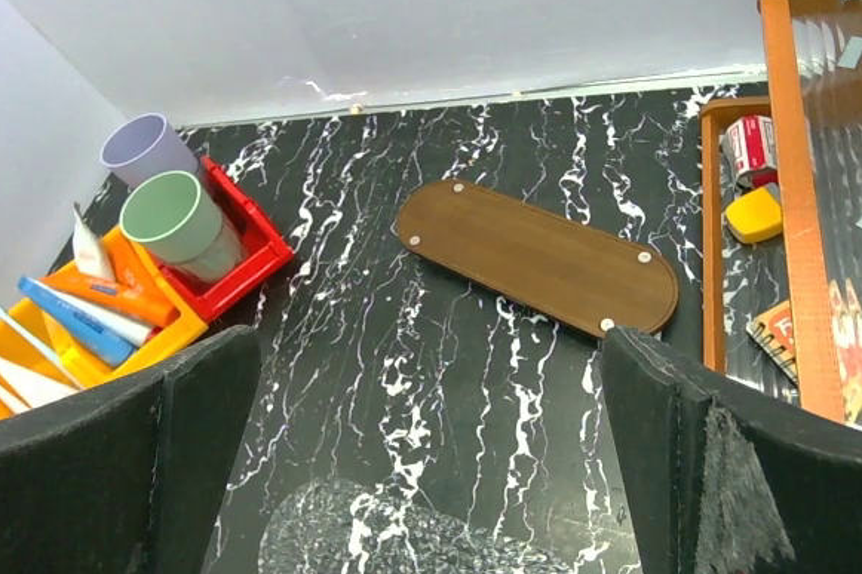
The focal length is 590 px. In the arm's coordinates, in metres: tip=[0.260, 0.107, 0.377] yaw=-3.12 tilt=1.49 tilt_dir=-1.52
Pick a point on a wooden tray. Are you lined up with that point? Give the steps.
Wooden tray: at (597, 281)
Going straight down, the gripper lands at: (589, 554)
Offset right in the picture ≈ 0.040 m
Offset up in the picture ≈ 0.220 m
Picture right, in the arm's axes = (cos(yaw), sin(yaw)) = (cos(-3.12), sin(-3.12)) = (-1.000, -0.022)
Picture up, in the arm's axes = (-sin(yaw), cos(yaw)) = (0.022, -1.000)
Move = offset right · picture right + offset up · picture up = 0.040 · (-1.000, -0.022) + 0.220 · (0.022, -1.000) = (-0.035, -0.221) m
Target = tip + move = (0.260, 0.107) + (-0.035, -0.221) = (0.225, -0.114) m
Distance to move = √((-0.035)² + (-0.221)²) = 0.224 m
Lined up (within 0.02 m)? 0.224 ≥ 0.02, so no
